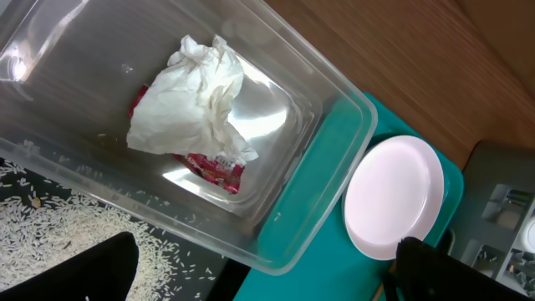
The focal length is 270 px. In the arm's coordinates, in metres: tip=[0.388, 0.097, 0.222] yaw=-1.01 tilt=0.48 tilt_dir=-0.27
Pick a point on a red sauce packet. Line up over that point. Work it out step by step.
Red sauce packet: pixel (212, 167)
Where the gripper would land: (201, 161)
Offset right in the image ≈ 0.011 m
Offset up in the image ≈ -0.008 m
Image right, in the arm's axes = (cos(yaw), sin(yaw)) = (cos(-1.01), sin(-1.01)) = (0.532, -0.847)
Image up, in the arm's axes = (-sin(yaw), cos(yaw)) = (0.847, 0.532)
Move = offset right × image right + offset up × image up = 0.011 × (0.532, -0.847) + (-0.008) × (0.847, 0.532) = (-0.001, -0.014) m
Goal = tip + move = (0.388, 0.097) + (-0.001, -0.014) = (0.387, 0.083) m
Distance to move = √((-0.001)² + (-0.014)²) = 0.014 m
Already lined up (within 0.02 m)? 0.014 < 0.02, so yes
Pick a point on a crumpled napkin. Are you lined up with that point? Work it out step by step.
Crumpled napkin: pixel (196, 95)
Where the gripper would land: (201, 161)
Offset right in the image ≈ -0.003 m
Offset up in the image ≈ 0.062 m
Image right, in the arm's axes = (cos(yaw), sin(yaw)) = (cos(-1.01), sin(-1.01)) = (0.532, -0.847)
Image up, in the arm's axes = (-sin(yaw), cos(yaw)) = (0.847, 0.532)
Move = offset right × image right + offset up × image up = -0.003 × (0.532, -0.847) + 0.062 × (0.847, 0.532) = (0.051, 0.036) m
Goal = tip + move = (0.388, 0.097) + (0.051, 0.036) = (0.439, 0.133) m
Distance to move = √(0.051² + 0.036²) = 0.062 m
Lined up (within 0.02 m)? 0.062 ≥ 0.02, so no
